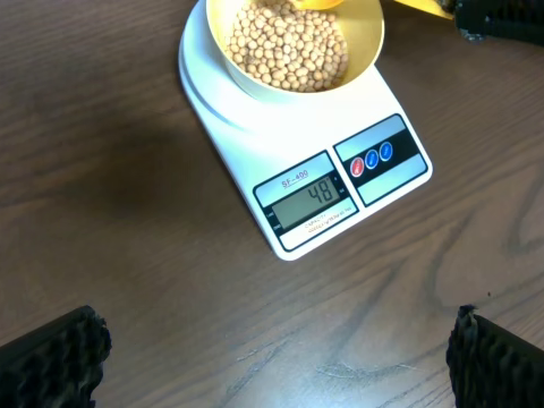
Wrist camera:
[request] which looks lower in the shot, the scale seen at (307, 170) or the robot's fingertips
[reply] In the shot, the robot's fingertips appear lower than the scale seen at (307, 170).
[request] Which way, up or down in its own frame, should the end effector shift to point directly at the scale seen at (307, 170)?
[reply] It's down.
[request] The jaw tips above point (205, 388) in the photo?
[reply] Yes.
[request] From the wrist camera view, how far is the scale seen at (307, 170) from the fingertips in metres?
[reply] 0.198 m in a straight line.
